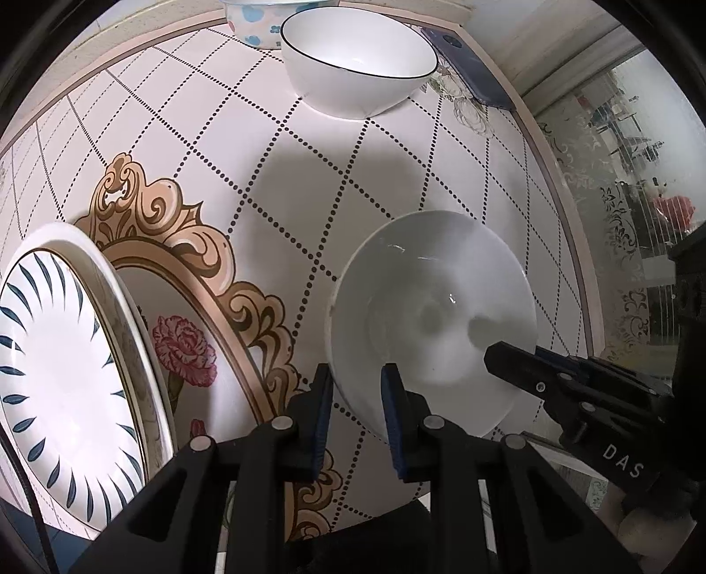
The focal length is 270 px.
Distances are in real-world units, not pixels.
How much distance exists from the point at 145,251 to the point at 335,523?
227 millimetres

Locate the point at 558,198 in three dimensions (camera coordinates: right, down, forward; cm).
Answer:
(24.3, -12.1, 23.7)

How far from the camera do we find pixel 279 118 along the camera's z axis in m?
0.161

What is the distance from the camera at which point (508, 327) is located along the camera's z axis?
14.0 cm

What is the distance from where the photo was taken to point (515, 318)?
5.36 inches

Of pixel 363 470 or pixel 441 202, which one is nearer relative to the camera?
pixel 363 470

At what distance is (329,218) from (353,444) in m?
0.145

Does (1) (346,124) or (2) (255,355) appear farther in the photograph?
(1) (346,124)

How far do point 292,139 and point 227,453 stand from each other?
18.6 cm

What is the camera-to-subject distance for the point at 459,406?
0.474 ft

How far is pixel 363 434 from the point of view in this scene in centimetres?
15.8

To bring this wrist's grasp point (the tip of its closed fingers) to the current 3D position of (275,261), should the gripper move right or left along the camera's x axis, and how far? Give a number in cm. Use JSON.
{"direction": "left", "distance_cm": 4.7}

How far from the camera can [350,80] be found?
122 millimetres

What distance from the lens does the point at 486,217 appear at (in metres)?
0.198

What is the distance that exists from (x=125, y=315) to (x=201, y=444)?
70 mm

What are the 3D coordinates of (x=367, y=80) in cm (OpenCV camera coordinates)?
(0.8, -13.0, 12.0)

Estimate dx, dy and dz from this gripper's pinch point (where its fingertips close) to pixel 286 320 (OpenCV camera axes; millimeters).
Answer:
(-39, -23, 23)

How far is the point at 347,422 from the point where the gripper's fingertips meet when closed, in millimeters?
49

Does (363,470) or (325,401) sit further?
(363,470)

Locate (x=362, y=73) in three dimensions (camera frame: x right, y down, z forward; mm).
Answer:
(5, -129, 114)

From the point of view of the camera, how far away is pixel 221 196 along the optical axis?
0.485 ft

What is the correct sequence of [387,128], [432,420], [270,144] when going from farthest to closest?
[387,128] → [270,144] → [432,420]

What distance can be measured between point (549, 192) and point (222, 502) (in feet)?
1.195

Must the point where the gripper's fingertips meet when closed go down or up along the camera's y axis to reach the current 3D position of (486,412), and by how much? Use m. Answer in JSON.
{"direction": "down", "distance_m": 0.029}

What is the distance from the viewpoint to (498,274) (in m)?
0.137

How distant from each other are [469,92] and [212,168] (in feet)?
0.906

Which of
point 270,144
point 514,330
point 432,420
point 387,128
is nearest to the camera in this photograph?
point 432,420
